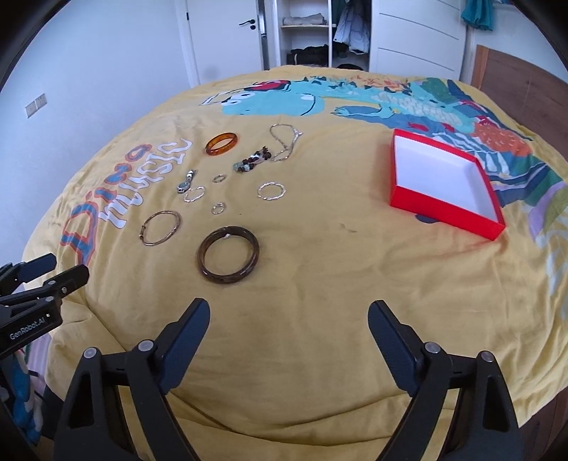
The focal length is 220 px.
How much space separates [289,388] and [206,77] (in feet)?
8.700

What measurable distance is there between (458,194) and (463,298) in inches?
8.29

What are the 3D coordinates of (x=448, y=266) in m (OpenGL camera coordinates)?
(0.201, -0.031, -0.221)

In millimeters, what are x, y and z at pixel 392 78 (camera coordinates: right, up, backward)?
(564, 898, -849)

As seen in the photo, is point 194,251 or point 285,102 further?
point 285,102

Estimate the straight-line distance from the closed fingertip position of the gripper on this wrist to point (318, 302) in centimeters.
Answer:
8.9

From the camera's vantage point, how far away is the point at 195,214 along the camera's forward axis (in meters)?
0.297

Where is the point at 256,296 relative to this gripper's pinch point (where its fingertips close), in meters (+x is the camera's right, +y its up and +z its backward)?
(-0.034, -0.020, -0.088)

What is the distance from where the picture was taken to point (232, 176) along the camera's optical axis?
1.140ft

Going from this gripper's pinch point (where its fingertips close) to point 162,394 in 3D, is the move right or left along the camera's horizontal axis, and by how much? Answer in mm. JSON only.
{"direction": "left", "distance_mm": 39}

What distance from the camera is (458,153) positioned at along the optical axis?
33.0cm

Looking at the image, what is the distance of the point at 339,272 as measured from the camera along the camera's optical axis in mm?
230

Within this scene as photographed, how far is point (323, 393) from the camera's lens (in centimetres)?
15.9

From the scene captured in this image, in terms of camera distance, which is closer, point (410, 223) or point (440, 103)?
point (410, 223)

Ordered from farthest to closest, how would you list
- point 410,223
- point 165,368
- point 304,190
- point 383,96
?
point 383,96 > point 304,190 > point 410,223 > point 165,368

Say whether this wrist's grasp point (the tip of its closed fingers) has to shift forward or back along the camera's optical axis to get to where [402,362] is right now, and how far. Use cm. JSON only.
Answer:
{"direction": "back", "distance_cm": 6.6}

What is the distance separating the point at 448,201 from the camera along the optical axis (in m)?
0.291

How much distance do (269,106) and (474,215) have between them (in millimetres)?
575

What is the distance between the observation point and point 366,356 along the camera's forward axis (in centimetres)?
17.4

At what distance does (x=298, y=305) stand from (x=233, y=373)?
0.093 m

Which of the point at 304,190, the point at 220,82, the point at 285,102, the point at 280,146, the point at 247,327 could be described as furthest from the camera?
the point at 220,82

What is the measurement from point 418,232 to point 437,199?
0.178 ft

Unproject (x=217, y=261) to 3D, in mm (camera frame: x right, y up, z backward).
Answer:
(-84, -23, -246)

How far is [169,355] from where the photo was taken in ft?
0.201

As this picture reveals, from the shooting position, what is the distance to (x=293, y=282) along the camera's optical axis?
0.744ft

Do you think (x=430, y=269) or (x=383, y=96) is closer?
(x=430, y=269)

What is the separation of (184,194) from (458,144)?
0.662m
